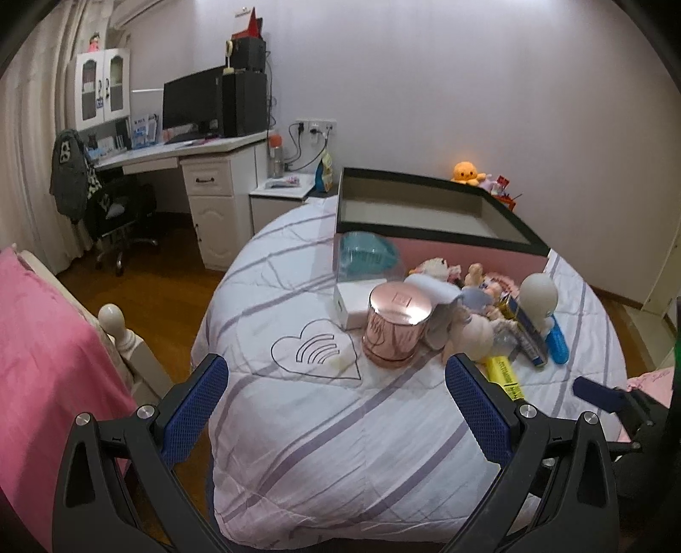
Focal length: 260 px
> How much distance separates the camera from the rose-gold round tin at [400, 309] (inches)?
6.8 inches
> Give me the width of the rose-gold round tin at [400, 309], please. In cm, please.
4.0 centimetres
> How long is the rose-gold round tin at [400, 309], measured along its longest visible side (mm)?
64 millimetres
